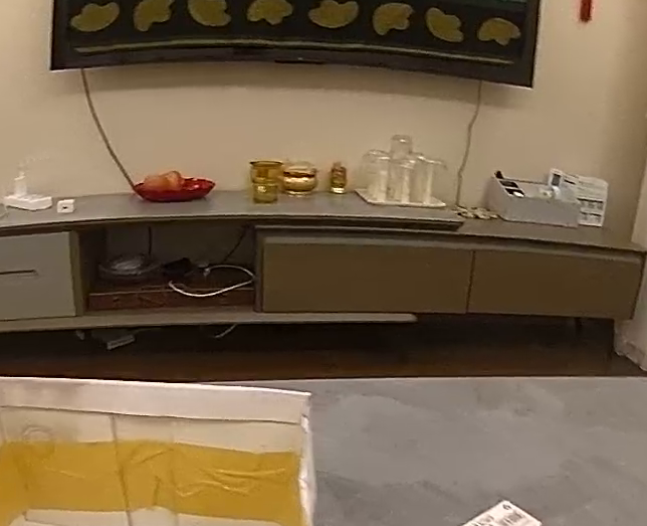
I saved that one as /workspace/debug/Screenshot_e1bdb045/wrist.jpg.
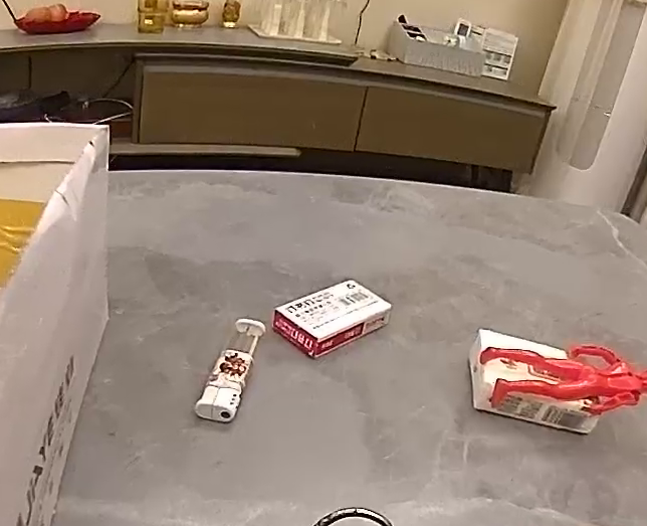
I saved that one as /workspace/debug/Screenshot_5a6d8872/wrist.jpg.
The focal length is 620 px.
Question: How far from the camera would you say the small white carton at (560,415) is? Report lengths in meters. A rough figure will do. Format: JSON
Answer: {"answer_m": 0.3}

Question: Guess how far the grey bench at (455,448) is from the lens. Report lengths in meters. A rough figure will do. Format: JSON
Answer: {"answer_m": 0.3}

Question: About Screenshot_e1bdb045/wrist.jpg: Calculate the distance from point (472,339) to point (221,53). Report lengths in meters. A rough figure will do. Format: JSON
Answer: {"answer_m": 1.2}

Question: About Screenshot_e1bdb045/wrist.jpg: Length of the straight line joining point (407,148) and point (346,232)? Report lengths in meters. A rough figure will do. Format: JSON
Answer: {"answer_m": 0.4}

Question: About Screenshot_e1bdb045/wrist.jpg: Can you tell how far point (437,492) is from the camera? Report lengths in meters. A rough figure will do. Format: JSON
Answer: {"answer_m": 0.5}

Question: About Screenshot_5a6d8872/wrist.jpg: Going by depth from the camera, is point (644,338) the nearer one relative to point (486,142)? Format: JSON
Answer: {"answer": true}

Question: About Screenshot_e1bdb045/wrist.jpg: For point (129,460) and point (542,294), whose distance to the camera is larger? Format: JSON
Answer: {"answer": "point (542,294)"}

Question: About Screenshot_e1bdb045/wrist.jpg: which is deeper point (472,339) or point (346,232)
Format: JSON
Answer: {"answer": "point (472,339)"}

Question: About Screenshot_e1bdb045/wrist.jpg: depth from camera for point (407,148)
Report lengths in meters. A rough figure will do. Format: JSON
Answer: {"answer_m": 1.8}

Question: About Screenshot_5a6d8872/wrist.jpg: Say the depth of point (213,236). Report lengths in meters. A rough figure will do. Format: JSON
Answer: {"answer_m": 0.5}

